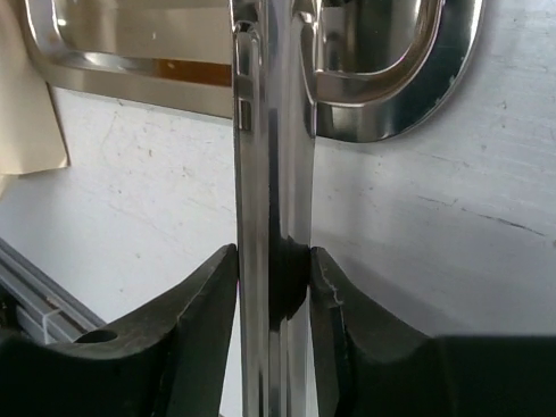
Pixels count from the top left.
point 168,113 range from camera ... 21 cm
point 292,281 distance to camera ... 15 cm
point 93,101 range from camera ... 25 cm
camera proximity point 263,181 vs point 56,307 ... point 263,181
